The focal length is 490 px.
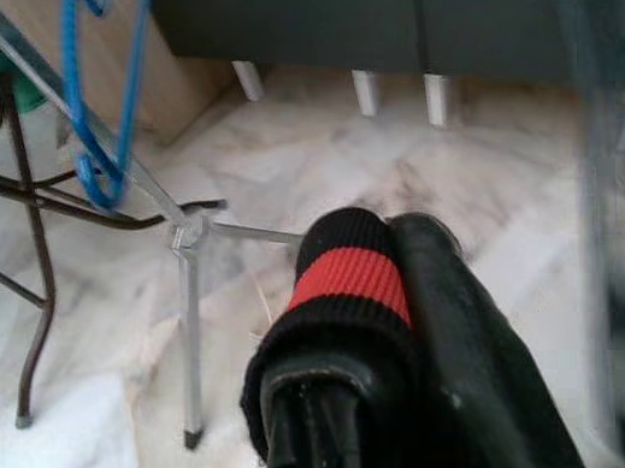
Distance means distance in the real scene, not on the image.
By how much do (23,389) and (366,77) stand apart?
39.95 inches

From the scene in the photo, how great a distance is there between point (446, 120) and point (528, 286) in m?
0.49

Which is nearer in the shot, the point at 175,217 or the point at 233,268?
the point at 175,217

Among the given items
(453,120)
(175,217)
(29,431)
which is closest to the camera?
(175,217)

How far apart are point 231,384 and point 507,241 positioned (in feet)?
1.95

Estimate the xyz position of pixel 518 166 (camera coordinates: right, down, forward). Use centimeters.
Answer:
(45.4, -14.8, 106.0)

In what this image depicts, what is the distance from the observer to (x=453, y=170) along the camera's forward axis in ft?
3.61

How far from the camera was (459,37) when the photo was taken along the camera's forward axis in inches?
35.02

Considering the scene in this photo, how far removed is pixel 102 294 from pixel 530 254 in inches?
36.90

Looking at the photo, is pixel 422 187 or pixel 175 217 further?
pixel 422 187

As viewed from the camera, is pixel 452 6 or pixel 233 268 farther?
pixel 233 268

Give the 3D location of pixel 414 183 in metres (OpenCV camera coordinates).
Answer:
(0.234, -0.115, 1.103)

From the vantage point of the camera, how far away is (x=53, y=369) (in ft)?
3.38

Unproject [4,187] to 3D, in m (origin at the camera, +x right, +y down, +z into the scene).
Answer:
(-0.533, -0.081, 0.821)

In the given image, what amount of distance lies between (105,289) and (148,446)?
42.4 cm

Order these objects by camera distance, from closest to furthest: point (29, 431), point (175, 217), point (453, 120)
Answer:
point (175, 217) → point (29, 431) → point (453, 120)

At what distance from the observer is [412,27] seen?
0.92 metres

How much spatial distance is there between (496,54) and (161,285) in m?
0.85

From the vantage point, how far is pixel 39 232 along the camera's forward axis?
35.29 inches

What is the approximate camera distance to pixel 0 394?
1.02 metres

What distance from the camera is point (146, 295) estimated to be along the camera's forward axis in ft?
3.60

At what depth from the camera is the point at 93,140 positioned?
11.79 inches

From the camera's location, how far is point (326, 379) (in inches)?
3.44
